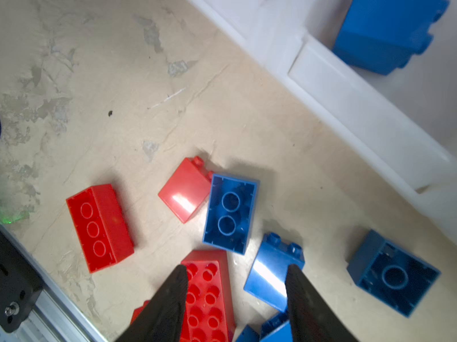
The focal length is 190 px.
Question: If this photo were mirrored by mistake, on which side of the blue lego @ 393,274 would the blue brick @ 233,195 appear, left or right?
Answer: Right

Question: To bring the blue brick @ 233,195 toward the blue lego @ 393,274, should the gripper drag it leftward in the image?
Answer: No

